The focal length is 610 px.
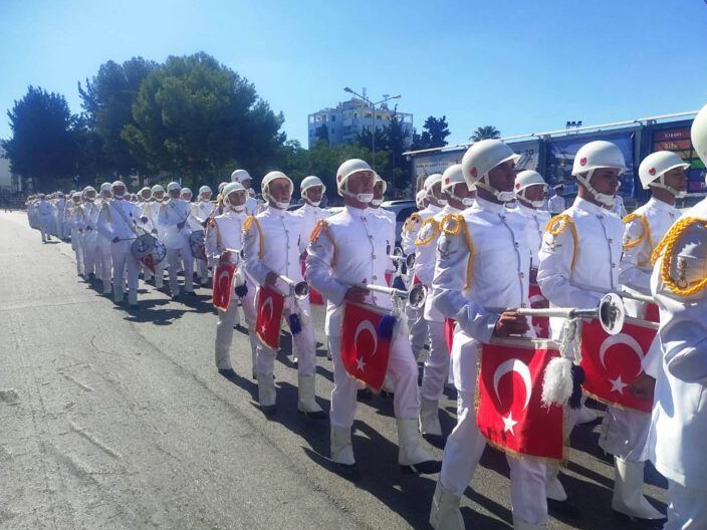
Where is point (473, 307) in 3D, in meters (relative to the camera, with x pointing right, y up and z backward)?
(0.65, -0.23, -3.29)

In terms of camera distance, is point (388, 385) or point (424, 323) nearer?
point (388, 385)

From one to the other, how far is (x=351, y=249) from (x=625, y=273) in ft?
7.41

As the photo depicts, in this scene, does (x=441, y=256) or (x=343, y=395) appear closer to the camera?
(x=441, y=256)

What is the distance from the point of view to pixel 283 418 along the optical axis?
584 centimetres

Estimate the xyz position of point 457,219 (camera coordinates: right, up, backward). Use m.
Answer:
(0.62, 0.27, -3.59)

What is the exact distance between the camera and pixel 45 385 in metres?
6.77

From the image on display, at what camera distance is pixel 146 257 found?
12.1 meters

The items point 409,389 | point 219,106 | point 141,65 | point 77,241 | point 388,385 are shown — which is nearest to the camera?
point 409,389

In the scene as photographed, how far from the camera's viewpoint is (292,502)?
4133 millimetres

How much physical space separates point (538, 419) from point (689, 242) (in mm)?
1160

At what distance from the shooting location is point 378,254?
4.98 meters

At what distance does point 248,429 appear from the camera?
5.51m

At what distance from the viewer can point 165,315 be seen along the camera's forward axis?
11097mm

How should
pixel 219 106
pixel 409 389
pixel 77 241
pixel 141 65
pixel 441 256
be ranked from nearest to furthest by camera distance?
1. pixel 441 256
2. pixel 409 389
3. pixel 77 241
4. pixel 219 106
5. pixel 141 65

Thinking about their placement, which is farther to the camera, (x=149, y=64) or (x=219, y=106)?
(x=149, y=64)

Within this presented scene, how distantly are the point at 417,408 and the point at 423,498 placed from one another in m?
0.63

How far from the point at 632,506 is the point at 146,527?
3095 mm

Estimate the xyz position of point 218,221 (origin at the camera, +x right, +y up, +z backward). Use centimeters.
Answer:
(-179, 58, -804)

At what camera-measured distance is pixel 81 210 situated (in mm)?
16657

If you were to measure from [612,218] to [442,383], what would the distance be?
6.82 feet

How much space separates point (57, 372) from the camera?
23.9 feet

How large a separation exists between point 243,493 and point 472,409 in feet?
6.17
